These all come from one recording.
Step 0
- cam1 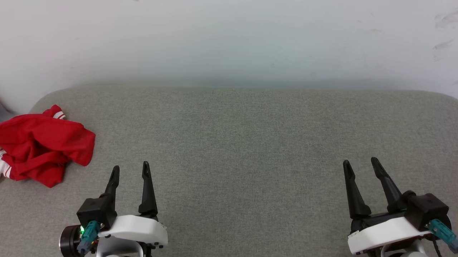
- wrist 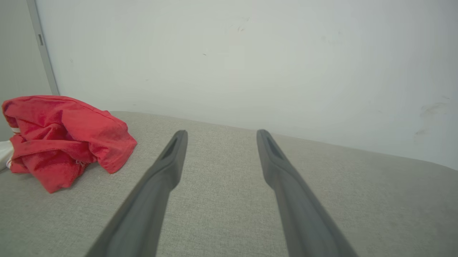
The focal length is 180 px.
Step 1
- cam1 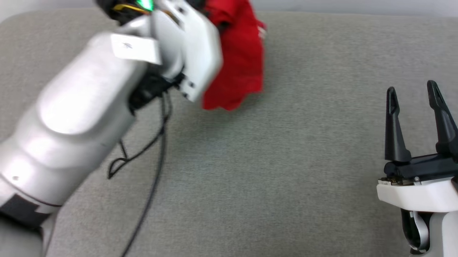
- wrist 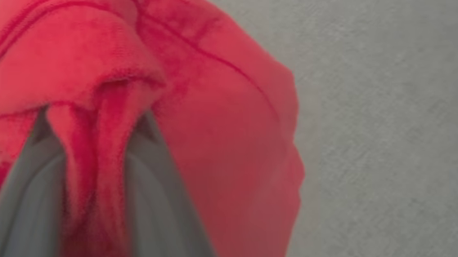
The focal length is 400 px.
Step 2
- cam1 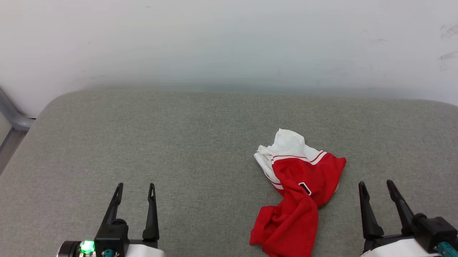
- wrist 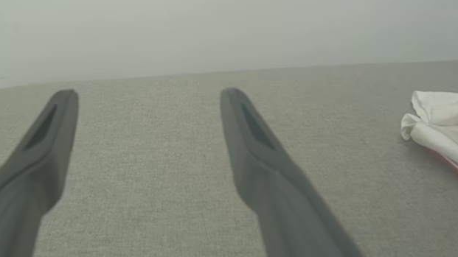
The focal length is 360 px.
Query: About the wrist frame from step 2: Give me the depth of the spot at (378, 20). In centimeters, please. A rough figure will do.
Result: 70 cm
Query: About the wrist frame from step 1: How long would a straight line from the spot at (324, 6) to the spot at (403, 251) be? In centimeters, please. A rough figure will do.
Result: 19 cm
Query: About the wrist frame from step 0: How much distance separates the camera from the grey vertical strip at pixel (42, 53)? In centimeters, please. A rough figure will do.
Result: 62 cm
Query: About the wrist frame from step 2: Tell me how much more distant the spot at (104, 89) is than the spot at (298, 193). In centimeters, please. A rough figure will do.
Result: 40 cm
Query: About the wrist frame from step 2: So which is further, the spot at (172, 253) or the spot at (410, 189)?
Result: the spot at (410, 189)
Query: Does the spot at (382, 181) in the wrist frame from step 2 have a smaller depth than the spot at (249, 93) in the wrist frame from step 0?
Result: yes
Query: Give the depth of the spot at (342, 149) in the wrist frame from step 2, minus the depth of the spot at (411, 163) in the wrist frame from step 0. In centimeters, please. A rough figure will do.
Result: -11 cm
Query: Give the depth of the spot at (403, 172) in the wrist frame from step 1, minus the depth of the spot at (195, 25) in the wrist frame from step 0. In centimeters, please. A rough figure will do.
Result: -25 cm
